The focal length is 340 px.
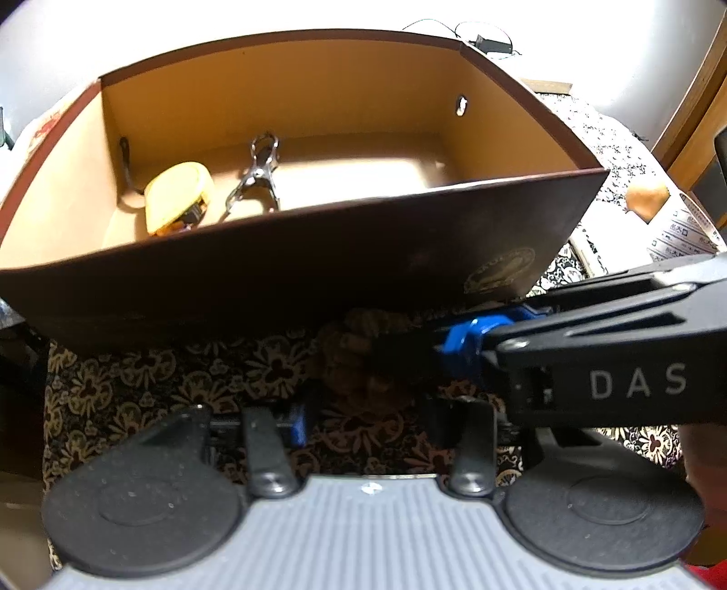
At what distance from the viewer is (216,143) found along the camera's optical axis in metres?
0.260

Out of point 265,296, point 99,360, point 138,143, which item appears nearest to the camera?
point 265,296

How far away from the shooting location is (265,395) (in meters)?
0.170

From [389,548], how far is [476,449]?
3.7 cm

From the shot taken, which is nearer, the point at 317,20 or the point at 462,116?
the point at 462,116

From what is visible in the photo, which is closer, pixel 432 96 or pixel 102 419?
pixel 102 419

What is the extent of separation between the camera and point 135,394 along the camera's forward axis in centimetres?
15.7

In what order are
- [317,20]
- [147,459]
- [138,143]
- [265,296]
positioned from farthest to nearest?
1. [317,20]
2. [138,143]
3. [265,296]
4. [147,459]

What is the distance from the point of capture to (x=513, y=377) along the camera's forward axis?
0.064 meters

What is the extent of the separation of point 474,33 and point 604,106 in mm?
596

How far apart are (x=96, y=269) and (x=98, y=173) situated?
19.3 centimetres

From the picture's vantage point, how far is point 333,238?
0.343 ft

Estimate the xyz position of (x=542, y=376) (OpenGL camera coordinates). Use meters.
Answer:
(0.034, -0.015, -0.062)

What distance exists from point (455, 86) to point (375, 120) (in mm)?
81

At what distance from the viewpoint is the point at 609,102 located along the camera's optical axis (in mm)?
759

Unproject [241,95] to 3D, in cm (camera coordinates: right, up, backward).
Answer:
(-11.1, 17.2, -22.8)

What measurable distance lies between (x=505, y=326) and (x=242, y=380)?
0.142m

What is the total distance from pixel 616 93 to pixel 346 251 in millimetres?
1200

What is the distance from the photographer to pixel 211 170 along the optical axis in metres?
0.249

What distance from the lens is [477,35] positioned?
1.593ft

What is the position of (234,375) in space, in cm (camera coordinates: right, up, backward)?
(-7.8, -4.1, -17.3)

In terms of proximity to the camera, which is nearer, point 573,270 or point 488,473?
point 488,473

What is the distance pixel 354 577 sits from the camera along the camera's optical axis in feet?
0.117
